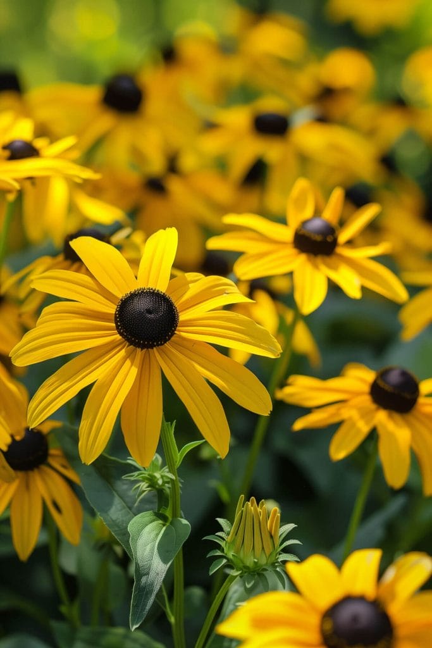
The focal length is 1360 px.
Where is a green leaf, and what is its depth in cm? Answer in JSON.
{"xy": [107, 487], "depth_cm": 40.7}
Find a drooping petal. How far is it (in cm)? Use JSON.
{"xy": [143, 410], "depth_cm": 37.9}
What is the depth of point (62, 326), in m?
0.39
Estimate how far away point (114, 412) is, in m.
0.37
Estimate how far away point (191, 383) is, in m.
0.38
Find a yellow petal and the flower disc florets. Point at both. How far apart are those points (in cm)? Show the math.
Yellow petal: pixel (106, 402), depth ≈ 37.8 cm
Flower disc florets: pixel (146, 317), depth ≈ 38.5 cm
Difference in the image plane ≈ 2.6 cm
Depth difference = 38.5 - 37.8 = 0.7 cm
Total distance = √(difference in the image plane² + depth difference²) = √(2.6² + 0.7²) = 2.7 cm
